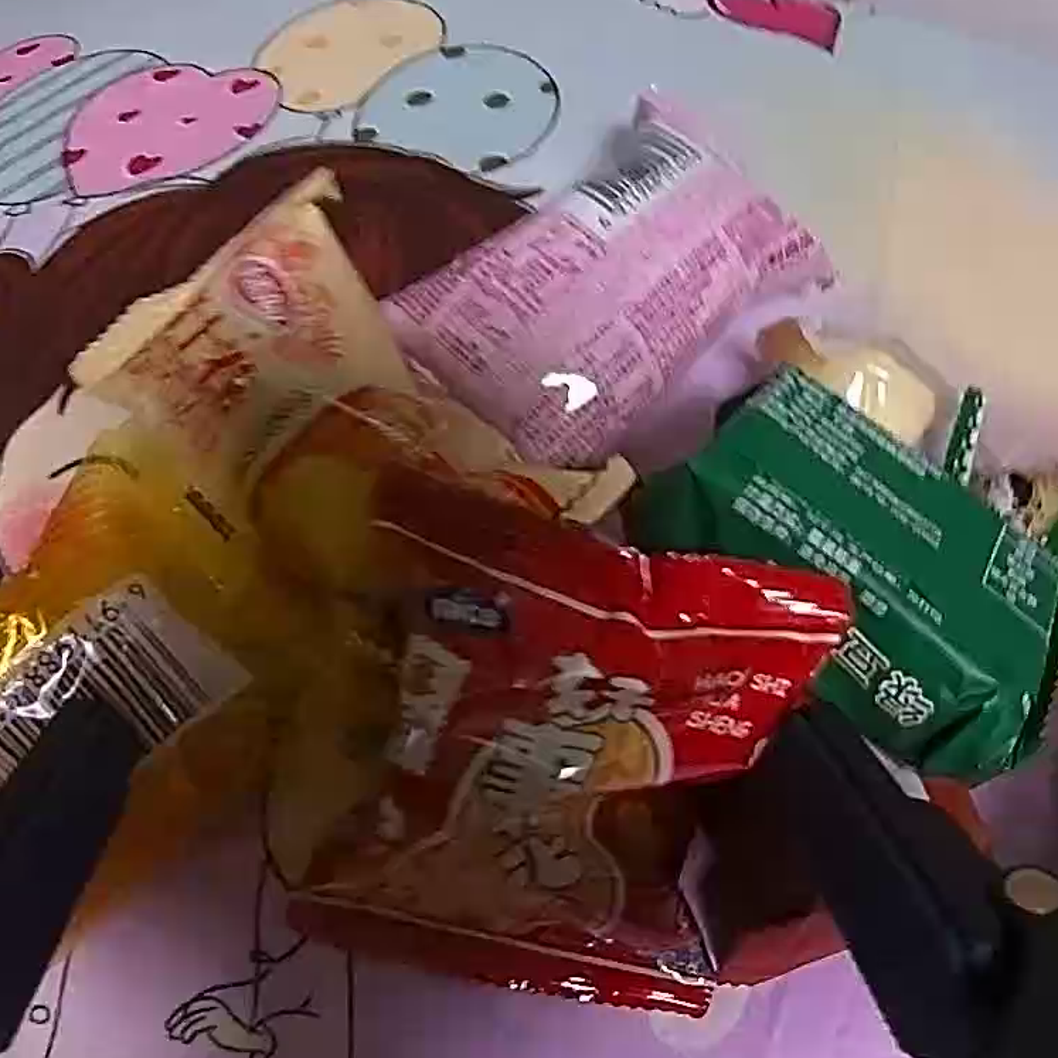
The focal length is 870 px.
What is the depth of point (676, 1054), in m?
0.126
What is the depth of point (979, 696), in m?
0.111
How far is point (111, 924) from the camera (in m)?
0.136
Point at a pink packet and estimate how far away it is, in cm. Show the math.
Location: (619, 295)
Opposite edges: (542, 208), (676, 376)
Apparent size = sqrt((676 - 542)^2 + (376 - 208)^2) = 215 px
Actual size: about 4.4 cm
Depth = focal length * actual size / apparent size = 870 * 4.4 / 215 = 17.8 cm
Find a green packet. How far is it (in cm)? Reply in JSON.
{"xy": [874, 550], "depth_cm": 12.2}
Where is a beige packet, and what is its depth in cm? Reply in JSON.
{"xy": [251, 337], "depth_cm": 14.5}
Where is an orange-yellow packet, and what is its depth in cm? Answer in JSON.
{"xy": [53, 677], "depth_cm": 11.4}
